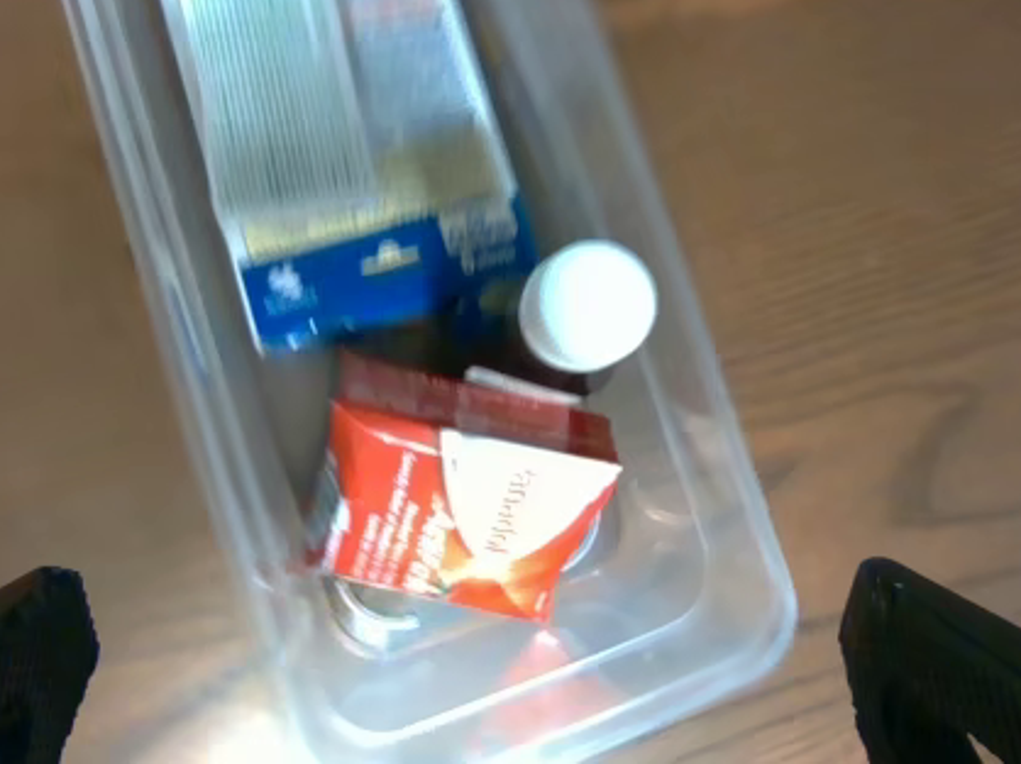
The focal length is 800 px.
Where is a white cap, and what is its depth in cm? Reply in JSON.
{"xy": [592, 296], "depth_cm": 19.1}
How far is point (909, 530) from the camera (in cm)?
31.3
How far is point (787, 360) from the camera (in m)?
0.315
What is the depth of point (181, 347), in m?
0.286
